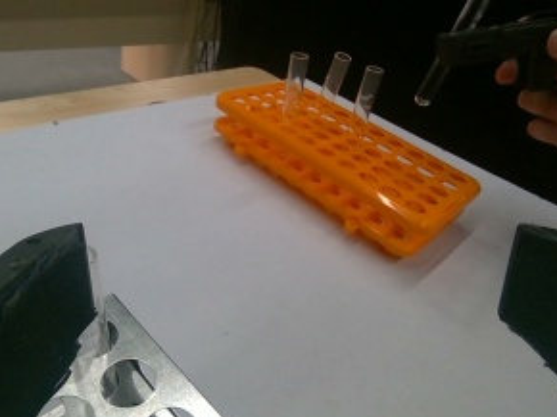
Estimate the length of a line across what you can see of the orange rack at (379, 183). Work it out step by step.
Physical span ≈ 24.1 cm
Edge pixels: (217, 98), (446, 224)
Span in the image = sqrt((446 - 217)^2 + (224 - 98)^2) = 261 px
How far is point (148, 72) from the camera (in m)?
2.060
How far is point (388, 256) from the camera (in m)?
0.349
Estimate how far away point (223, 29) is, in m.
1.433
